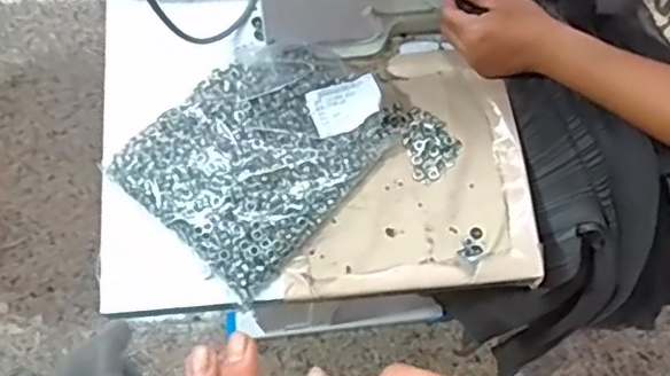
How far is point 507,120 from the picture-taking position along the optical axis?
26.45 inches

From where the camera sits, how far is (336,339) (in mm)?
1289

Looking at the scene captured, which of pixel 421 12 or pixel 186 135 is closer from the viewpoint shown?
pixel 186 135

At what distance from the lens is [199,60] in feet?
2.20

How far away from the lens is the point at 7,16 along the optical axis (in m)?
1.51

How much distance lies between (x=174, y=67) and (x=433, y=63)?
260mm

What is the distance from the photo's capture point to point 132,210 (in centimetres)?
61.2

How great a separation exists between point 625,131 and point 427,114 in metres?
0.19

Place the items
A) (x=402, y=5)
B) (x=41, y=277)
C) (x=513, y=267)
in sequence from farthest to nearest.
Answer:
1. (x=41, y=277)
2. (x=402, y=5)
3. (x=513, y=267)

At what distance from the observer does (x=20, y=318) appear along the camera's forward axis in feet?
4.25

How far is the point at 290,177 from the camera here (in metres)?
0.61

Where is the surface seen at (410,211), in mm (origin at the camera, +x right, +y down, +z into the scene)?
(70, 22, 629)

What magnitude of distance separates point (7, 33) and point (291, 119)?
112.8 cm

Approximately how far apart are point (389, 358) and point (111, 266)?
79.8 centimetres

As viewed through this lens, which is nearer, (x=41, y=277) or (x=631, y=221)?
(x=631, y=221)

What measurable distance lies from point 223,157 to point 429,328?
31.66 inches

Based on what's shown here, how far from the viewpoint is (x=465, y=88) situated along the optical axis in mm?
680

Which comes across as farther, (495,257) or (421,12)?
(421,12)

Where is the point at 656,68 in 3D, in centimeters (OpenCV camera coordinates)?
(28.6, -10.7, 59.7)

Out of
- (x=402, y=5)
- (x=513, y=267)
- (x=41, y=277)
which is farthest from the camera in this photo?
(x=41, y=277)

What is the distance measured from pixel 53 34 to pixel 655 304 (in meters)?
1.33

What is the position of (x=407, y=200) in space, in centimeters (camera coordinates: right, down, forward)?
(6.9, 1.1, 63.3)

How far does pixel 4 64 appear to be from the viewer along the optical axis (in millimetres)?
1469
